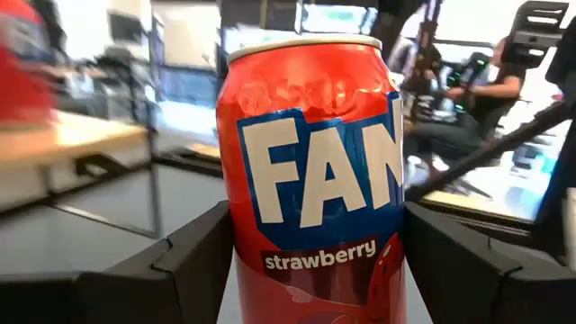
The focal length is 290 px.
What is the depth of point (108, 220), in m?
0.433
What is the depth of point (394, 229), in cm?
8.9
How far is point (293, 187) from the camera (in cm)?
8.0
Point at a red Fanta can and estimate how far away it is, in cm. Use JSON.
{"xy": [309, 112], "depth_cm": 7.7}
